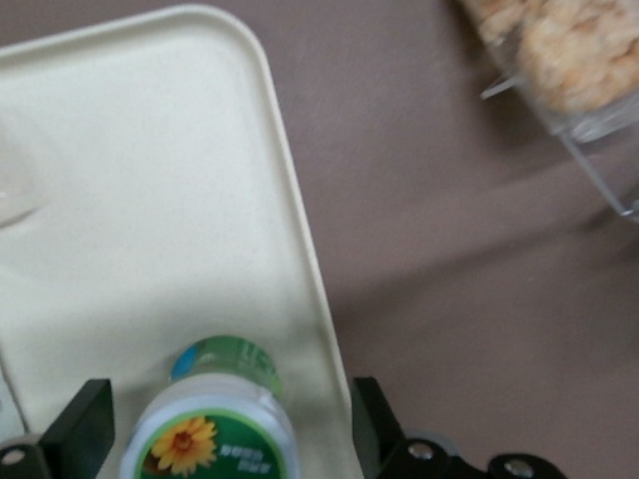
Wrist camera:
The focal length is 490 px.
**Robot self-check: advance 0.03 metres in gripper direction; still short of the tray at x=166, y=240?
A: Yes
B: No**
A: Yes

**Teleop check: in the wrist view, should I jog up or down to line up with the tray at x=166, y=240, and how far?
A: up 0.04 metres
B: down 0.04 metres**
A: up 0.04 metres

**Sideways, where's the tray at x=166, y=240 compared to the fingertips?
A: right 0.04 metres
B: left 0.04 metres**
B: left 0.04 metres

